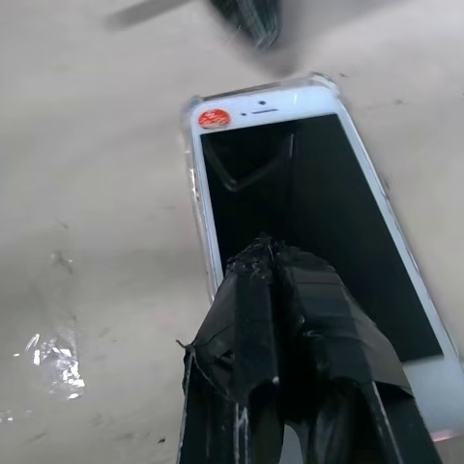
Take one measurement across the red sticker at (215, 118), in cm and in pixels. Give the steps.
Actual size ≈ 1.2 cm
Opposite edges: (199, 118), (229, 118)
Size in pixels = 229 - 199 = 30 px
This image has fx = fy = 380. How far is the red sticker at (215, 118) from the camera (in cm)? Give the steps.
Distance = focal length · actual size / size in pixels = 380 · 1.2 / 30 = 15.2 cm
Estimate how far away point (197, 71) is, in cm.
16.2
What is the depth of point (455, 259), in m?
0.123
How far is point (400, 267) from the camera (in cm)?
12.1
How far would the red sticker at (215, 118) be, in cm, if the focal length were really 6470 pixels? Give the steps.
Distance = focal length · actual size / size in pixels = 6470 · 1.2 / 30 = 258.8 cm
